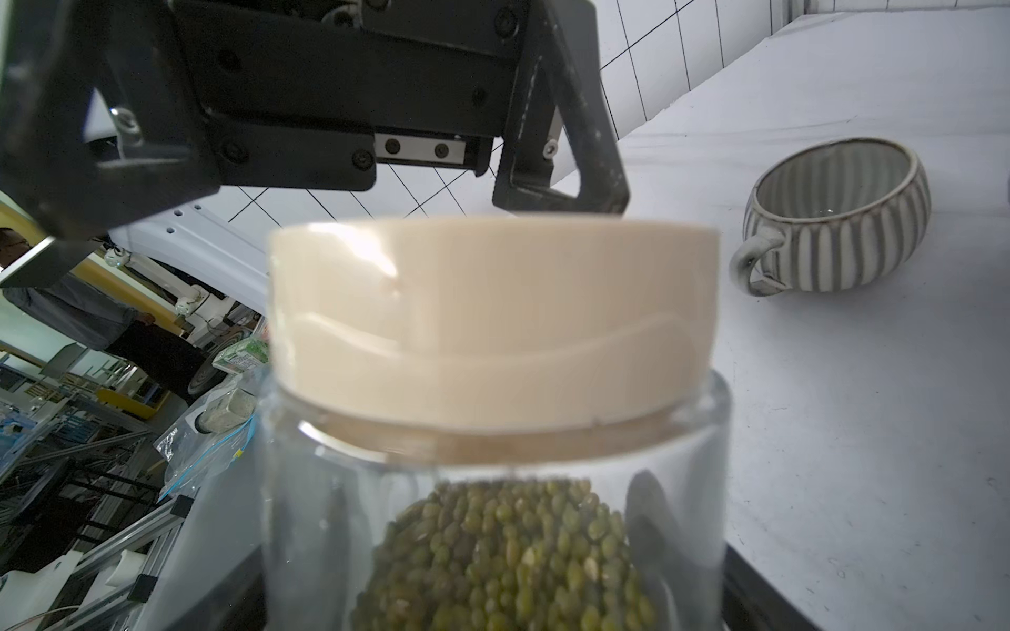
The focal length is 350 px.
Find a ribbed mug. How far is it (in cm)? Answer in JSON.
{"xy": [836, 218], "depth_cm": 23.1}
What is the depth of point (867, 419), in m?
0.22
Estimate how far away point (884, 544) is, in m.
0.19
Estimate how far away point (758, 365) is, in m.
0.28
